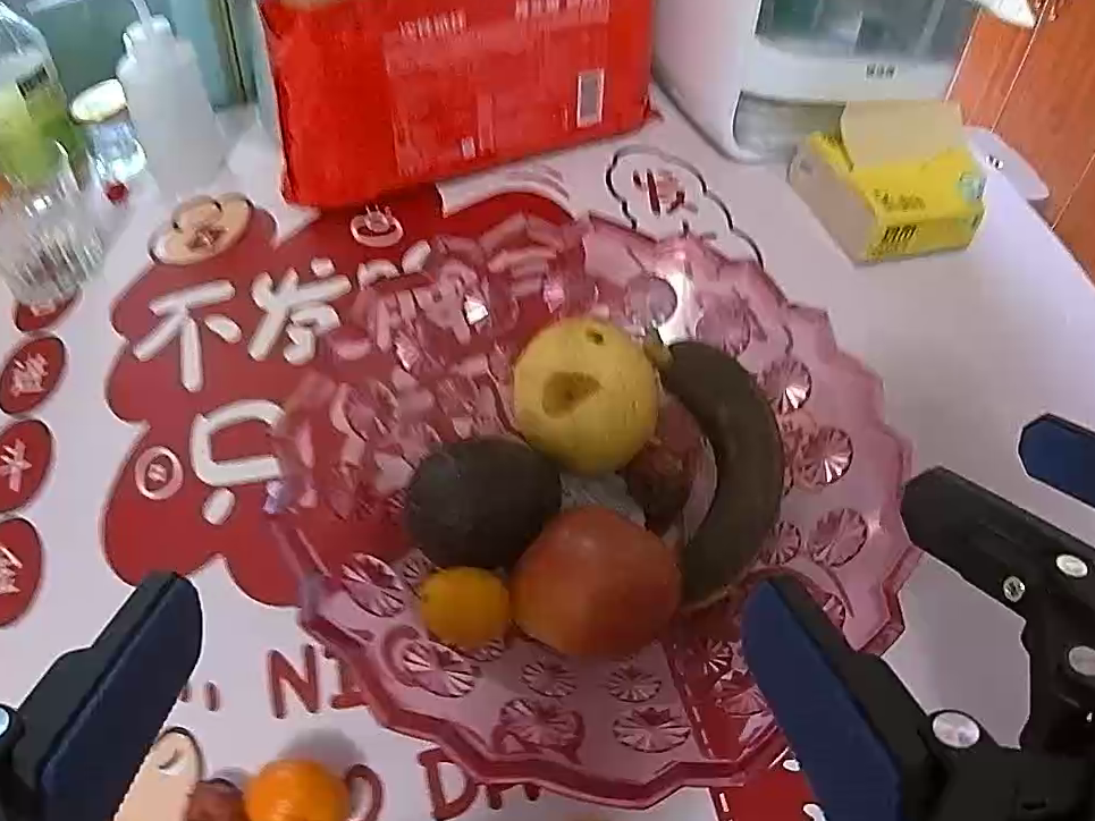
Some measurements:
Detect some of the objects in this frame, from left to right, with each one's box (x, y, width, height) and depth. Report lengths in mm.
white plastic squeeze bottle: [117, 17, 110, 180]; 445 mm
pink glass fruit plate: [269, 219, 647, 588]; 339 mm
dark avocado: [405, 438, 156, 131]; 271 mm
red apple: [512, 507, 169, 151]; 250 mm
yellow pear: [514, 318, 146, 157]; 307 mm
dark banana: [662, 341, 122, 265]; 311 mm
yellow tissue box: [789, 101, 196, 162]; 415 mm

